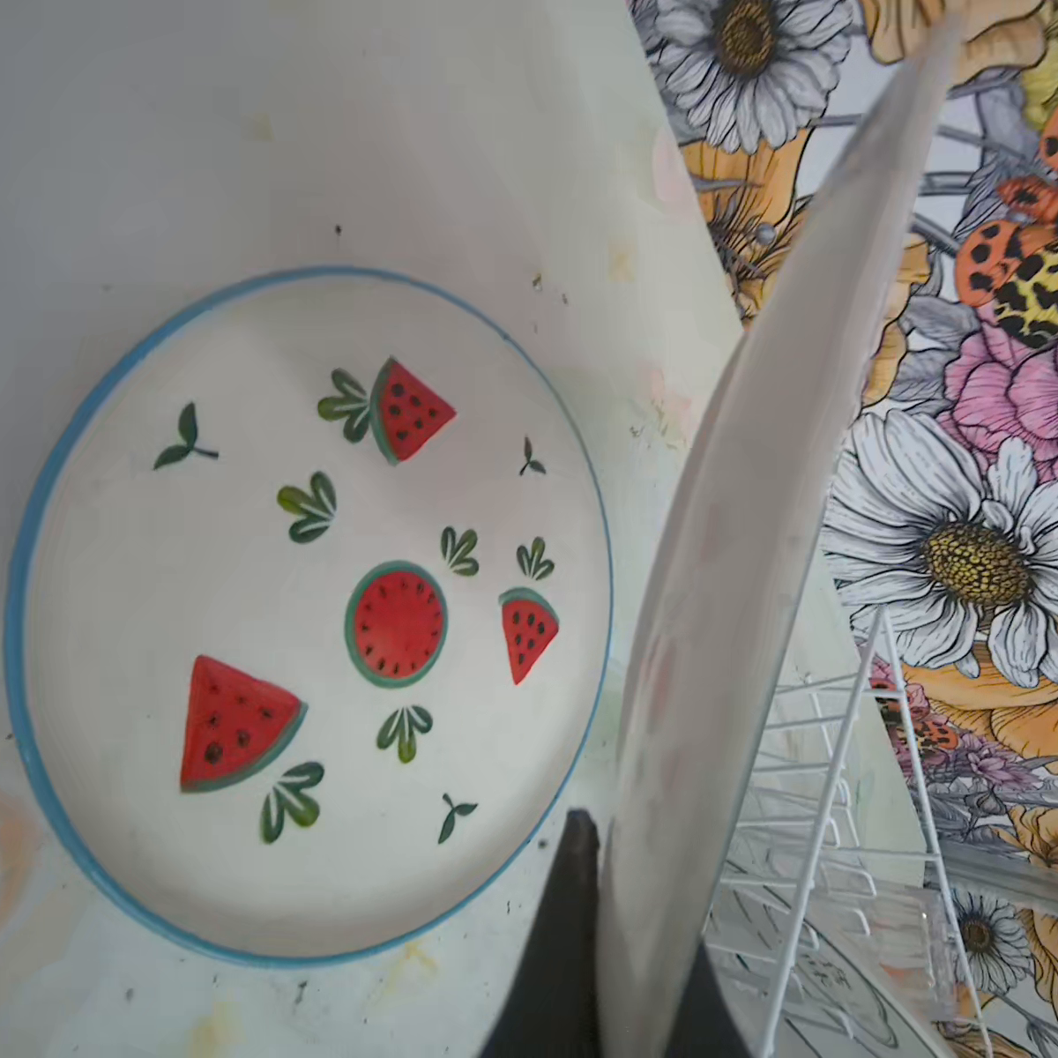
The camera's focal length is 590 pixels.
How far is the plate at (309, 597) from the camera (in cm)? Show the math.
Actual size ≈ 20.6 cm
Edge pixels: (9, 602), (610, 629)
Apparent size = √((610 − 9)² + (629 − 602)²) = 602 px
Depth = focal length × actual size / apparent size = 590 × 20.6 / 602 = 20.2 cm
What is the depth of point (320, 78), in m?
0.211
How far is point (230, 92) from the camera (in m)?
0.187
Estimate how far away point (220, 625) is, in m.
0.169
